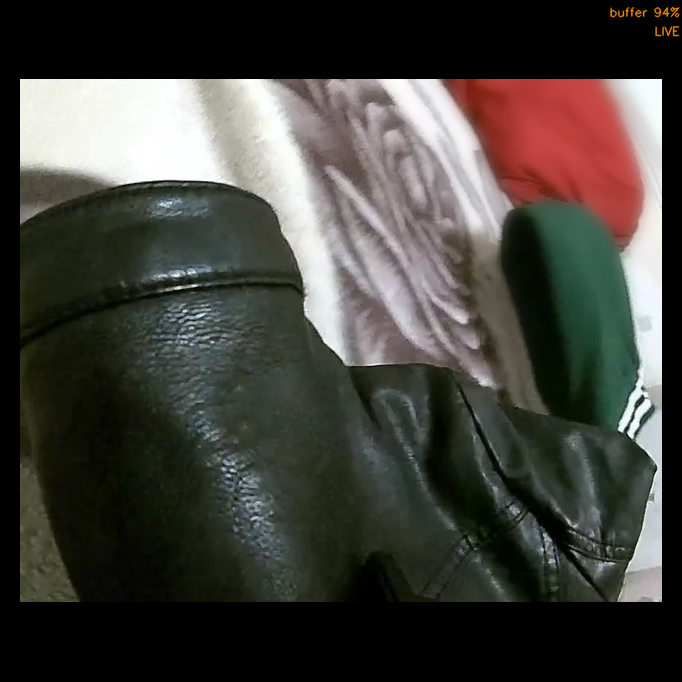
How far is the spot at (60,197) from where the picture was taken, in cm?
15

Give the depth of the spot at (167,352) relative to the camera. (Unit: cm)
8

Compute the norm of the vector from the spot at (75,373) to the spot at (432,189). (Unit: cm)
48

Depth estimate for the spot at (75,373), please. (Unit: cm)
8

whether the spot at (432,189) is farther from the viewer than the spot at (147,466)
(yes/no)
Yes.

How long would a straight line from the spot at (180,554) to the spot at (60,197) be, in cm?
15

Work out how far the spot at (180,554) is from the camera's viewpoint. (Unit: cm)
8

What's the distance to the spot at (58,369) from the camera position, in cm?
8

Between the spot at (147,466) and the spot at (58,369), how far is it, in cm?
3

